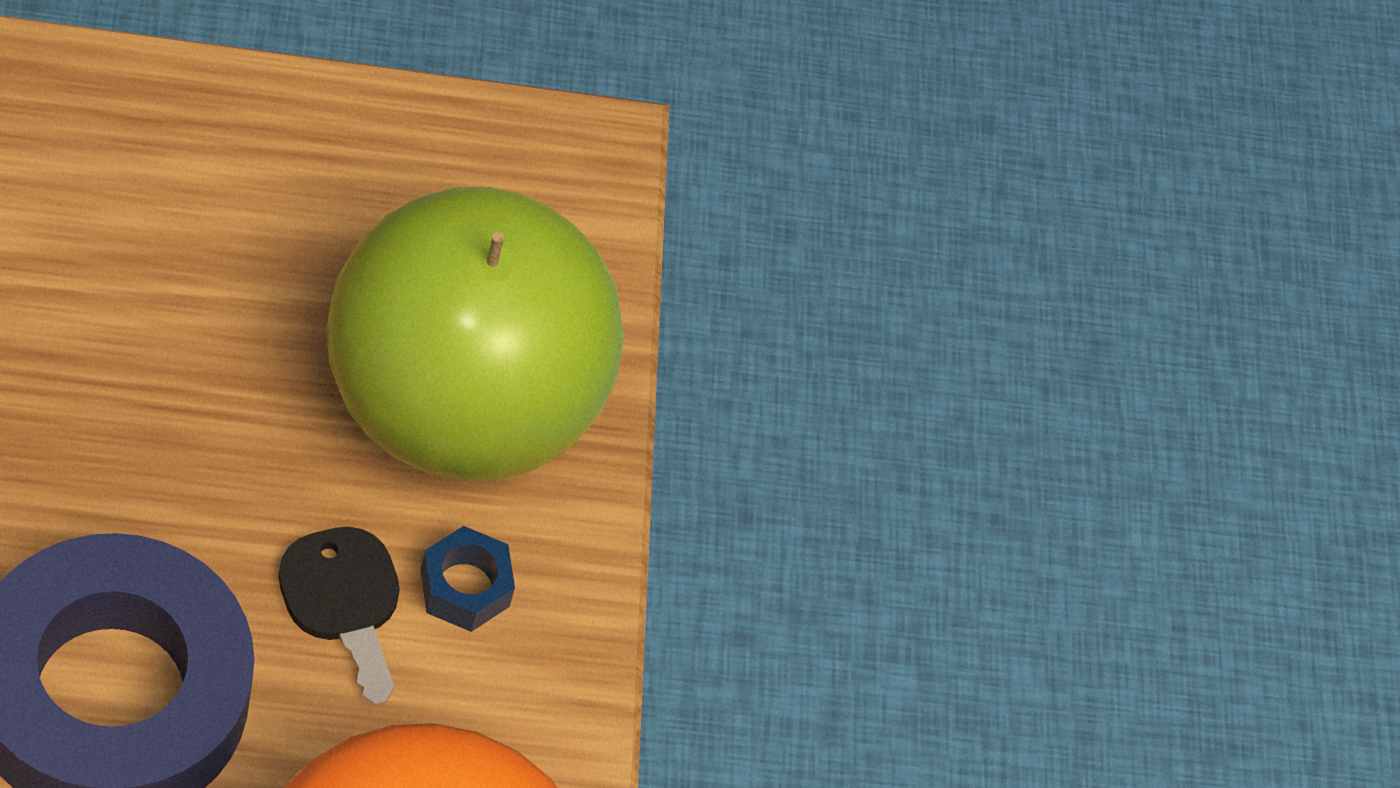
What is the depth value of the nut @ <475, 555>?
736 millimeters

How much distance lies between the key @ <344, 598> and the nut @ <475, 555>, point to point?
32 millimeters

From where this photo was taken, how far away is the surface at <405, 273>?
708 millimeters

Estimate depth: the key @ <344, 598>.
727 millimeters

Depth reading at the surface at <757, 29>?
1948 millimeters

From the camera, how far is the surface at <663, 456>?
1788 millimeters

what is distance of the surface at <366, 397> to the camera
715 millimeters

What depth would a depth sensor at the camera report for the surface at <383, 574>?
731 millimeters

